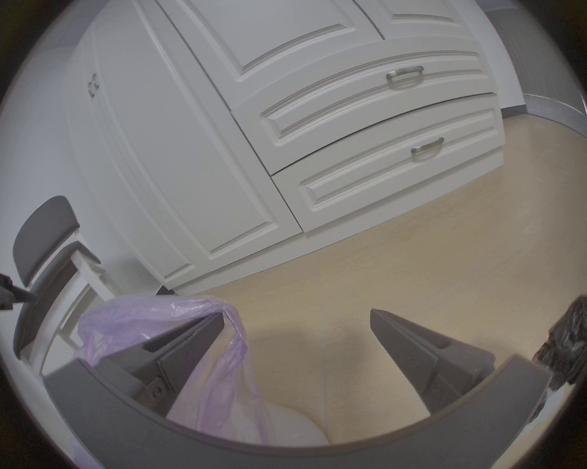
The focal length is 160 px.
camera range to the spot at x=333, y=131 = 30.4 cm
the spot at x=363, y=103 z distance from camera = 26.2 cm
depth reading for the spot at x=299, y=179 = 37.1 cm
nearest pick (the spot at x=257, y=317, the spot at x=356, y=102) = the spot at x=356, y=102
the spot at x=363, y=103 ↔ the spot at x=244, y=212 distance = 40.0 cm
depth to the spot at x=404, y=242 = 33.3 cm
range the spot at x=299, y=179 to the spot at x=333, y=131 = 13.6 cm
